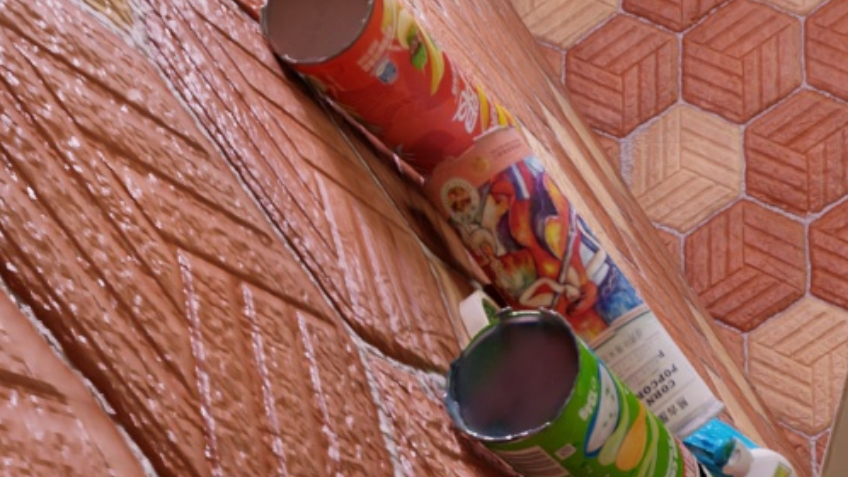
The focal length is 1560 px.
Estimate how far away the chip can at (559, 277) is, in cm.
93.3
